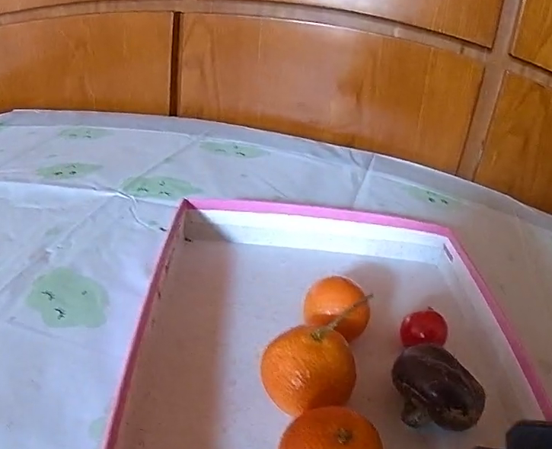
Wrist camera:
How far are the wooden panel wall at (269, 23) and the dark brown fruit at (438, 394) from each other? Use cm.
roughly 48.3 cm

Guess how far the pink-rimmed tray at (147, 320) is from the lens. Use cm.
It's 20.3 cm away.

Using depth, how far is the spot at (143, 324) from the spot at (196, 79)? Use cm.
45.8 cm

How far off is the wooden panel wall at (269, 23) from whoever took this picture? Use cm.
Somewhere near 53.2 cm.

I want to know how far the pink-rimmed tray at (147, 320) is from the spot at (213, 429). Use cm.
It comes to 5.8 cm.

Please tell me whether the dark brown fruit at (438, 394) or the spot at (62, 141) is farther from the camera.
The spot at (62, 141) is further.

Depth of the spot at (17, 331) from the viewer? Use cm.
Depth: 22.4 cm.

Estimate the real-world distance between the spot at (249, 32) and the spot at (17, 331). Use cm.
About 44.7 cm apart.

